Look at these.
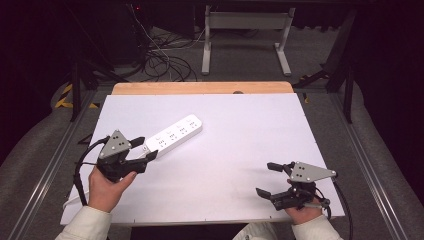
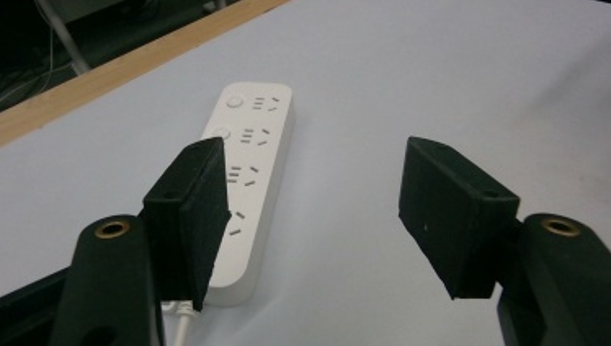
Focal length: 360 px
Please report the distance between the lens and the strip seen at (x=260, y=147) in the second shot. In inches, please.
11.4 inches
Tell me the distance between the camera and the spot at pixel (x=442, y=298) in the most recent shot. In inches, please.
9.2 inches
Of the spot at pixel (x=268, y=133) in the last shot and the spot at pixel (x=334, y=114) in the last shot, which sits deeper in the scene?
The spot at pixel (x=334, y=114) in the last shot
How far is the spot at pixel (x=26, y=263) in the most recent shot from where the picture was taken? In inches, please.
10.2 inches
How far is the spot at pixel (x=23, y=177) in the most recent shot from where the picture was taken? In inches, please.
12.7 inches
